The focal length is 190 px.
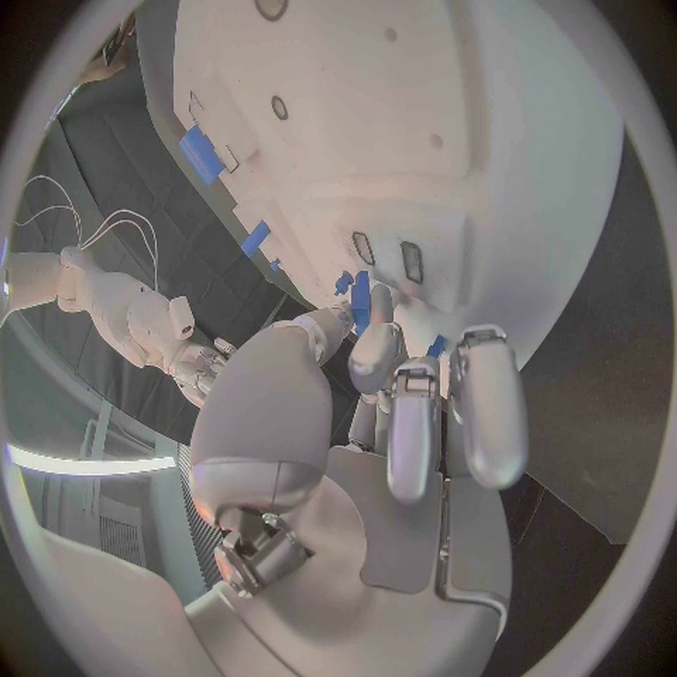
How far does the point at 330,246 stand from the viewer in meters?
0.158

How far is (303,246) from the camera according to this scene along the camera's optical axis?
0.670 feet

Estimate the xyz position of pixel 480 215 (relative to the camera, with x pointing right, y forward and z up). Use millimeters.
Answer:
(54, 57, 40)

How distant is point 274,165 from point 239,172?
93 mm

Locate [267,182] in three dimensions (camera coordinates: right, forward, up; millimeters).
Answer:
(-72, 152, 122)

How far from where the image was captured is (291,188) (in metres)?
0.135

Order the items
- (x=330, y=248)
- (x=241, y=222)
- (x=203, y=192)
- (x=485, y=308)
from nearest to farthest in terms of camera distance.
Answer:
1. (x=485, y=308)
2. (x=330, y=248)
3. (x=241, y=222)
4. (x=203, y=192)

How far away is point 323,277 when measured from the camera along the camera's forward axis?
0.237 metres

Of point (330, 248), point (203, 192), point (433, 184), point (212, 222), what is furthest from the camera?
point (212, 222)

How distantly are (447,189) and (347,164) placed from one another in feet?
0.154

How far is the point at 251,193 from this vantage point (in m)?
0.193

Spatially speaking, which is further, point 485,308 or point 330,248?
point 330,248

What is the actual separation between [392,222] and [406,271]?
0.028m

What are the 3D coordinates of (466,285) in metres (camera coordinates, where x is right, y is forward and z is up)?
(0.067, 0.089, 0.024)

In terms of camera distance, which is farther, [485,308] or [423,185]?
[485,308]

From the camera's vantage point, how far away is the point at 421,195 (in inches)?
2.81

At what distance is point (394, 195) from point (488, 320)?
0.077m

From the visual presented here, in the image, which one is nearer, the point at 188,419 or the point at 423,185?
the point at 423,185

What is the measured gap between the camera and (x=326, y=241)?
6.25 inches

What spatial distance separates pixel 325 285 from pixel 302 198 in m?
0.128

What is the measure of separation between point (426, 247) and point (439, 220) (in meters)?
0.015

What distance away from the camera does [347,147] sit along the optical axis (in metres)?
0.069

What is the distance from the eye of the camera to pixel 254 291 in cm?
114.7
